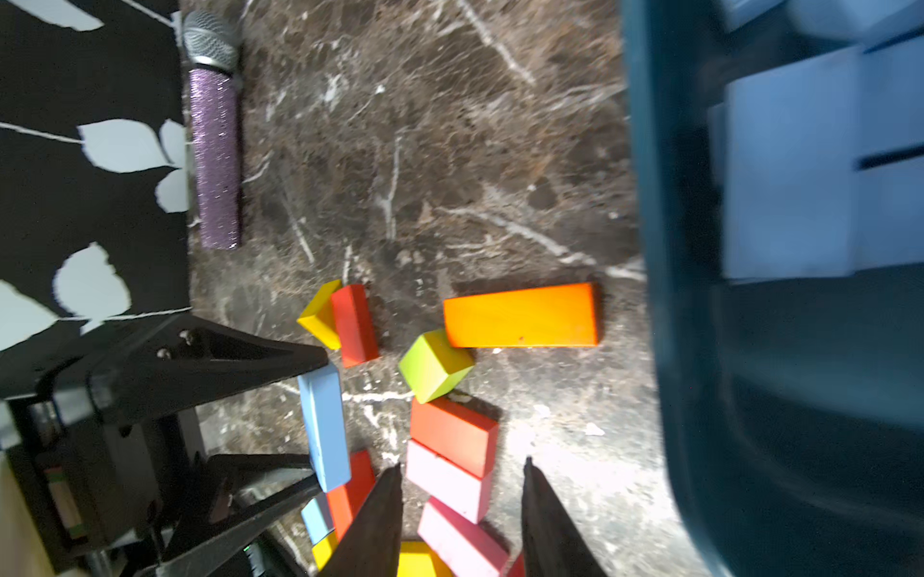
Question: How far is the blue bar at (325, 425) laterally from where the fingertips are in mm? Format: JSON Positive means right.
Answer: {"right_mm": -67}

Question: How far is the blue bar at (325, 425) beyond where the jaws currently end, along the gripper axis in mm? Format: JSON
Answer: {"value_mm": 54}

